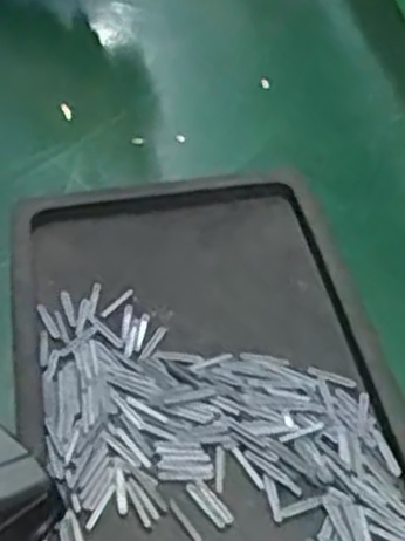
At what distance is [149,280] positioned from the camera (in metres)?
0.427

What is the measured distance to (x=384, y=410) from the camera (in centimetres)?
37.6

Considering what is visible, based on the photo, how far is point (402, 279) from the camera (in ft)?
1.488

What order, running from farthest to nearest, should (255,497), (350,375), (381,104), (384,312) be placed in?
(381,104) > (384,312) > (350,375) > (255,497)

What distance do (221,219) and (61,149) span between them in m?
0.122

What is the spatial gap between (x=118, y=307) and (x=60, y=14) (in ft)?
0.936

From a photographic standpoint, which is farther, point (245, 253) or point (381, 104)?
point (381, 104)

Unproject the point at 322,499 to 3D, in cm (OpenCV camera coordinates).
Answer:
(4.5, 8.6, 34.9)

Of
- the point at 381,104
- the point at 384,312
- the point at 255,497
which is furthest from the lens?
the point at 381,104

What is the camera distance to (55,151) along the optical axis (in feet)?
1.708

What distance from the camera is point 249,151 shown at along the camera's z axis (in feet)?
1.727

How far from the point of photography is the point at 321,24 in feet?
1.979

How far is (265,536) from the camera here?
34.2 cm

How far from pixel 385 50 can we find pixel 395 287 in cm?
20.3

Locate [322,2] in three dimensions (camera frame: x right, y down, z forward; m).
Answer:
(0.087, -0.193, 0.624)

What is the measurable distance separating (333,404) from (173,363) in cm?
7.0

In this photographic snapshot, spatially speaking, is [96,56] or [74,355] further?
[96,56]

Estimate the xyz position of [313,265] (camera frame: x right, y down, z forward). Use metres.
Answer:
(0.054, -0.003, 0.437)

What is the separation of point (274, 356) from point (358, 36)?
28.6cm

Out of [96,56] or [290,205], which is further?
[96,56]

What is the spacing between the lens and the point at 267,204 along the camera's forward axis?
46.2 cm

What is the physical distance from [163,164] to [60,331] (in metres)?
0.149

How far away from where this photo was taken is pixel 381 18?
2.004ft
